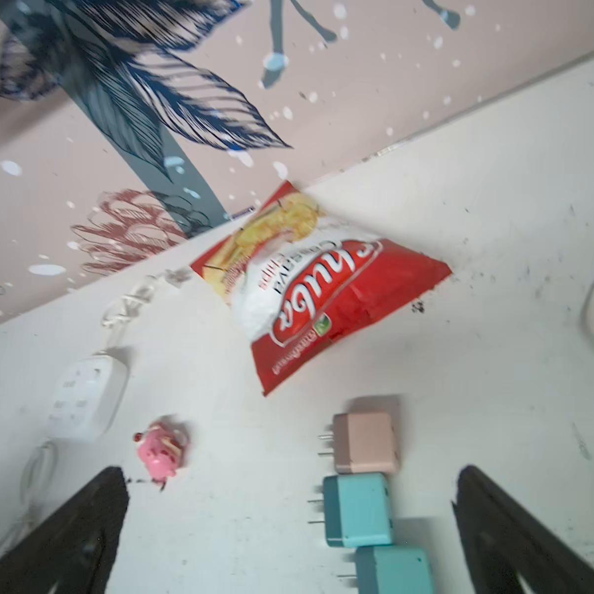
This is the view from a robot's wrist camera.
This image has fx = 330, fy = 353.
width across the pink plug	5 cm
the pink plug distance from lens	25 cm
